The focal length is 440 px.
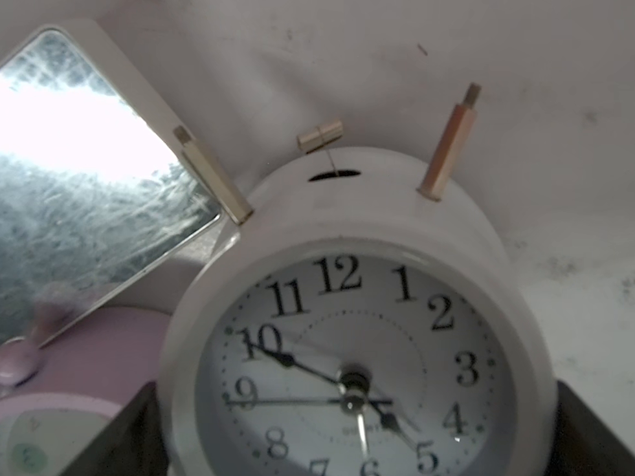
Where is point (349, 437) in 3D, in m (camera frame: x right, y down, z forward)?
(0.007, 0.037, 0.095)

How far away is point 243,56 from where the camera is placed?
0.12 meters

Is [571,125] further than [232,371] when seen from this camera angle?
Yes

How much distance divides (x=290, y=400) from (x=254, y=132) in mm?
71

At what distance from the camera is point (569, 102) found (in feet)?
0.39

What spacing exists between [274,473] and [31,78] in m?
0.10

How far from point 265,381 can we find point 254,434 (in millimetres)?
11

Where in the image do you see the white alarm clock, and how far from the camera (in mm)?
(351,376), 90 mm

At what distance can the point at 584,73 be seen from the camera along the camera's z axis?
0.12 meters

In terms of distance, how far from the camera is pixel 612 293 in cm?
14.3

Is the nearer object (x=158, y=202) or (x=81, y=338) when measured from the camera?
(x=158, y=202)

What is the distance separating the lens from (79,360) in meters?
0.14

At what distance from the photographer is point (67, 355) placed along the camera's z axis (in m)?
0.14

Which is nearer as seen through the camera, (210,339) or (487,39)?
(210,339)

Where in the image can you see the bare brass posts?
(450, 141)

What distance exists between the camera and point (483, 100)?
120mm

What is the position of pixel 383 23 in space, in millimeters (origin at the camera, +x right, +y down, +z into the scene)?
(18, -56, 114)

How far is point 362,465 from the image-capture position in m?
0.10

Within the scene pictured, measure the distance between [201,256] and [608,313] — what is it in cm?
13.8
